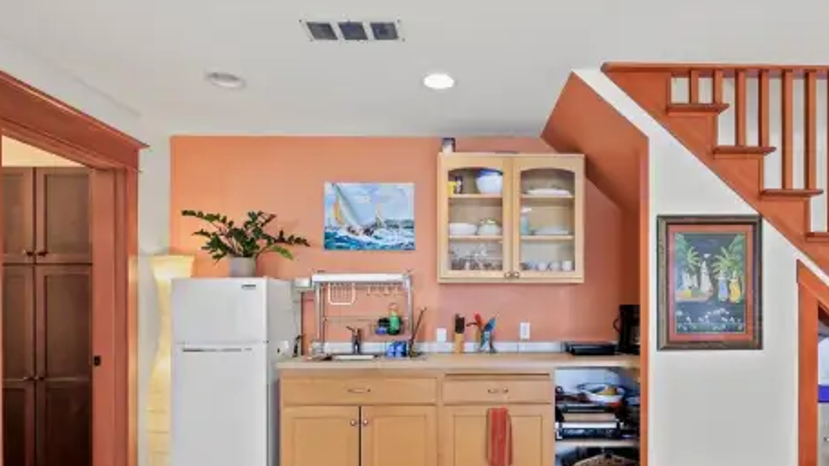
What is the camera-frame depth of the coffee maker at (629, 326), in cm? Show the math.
Edge pixels: (628, 304), (627, 353)
Actual span across the view ≈ 29.8 cm
Apparent span = √((628 - 627)² + (353 - 304)²) = 49 px
Focal length ≈ 650 px
Depth = focal length · actual span / apparent span = 650 · 29.8 / 49 = 395.3 cm
